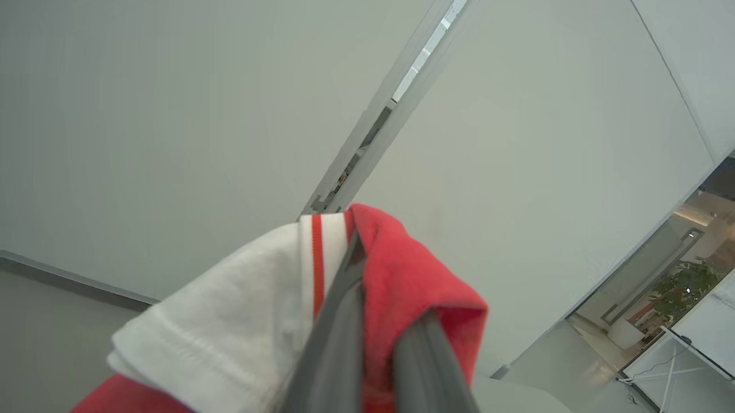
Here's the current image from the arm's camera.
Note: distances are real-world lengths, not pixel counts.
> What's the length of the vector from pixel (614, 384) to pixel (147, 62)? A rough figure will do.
411 centimetres
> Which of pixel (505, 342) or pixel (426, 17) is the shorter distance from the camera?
Pixel (426, 17)
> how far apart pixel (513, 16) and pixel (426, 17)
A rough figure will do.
18 centimetres
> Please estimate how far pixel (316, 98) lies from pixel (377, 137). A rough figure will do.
15 centimetres
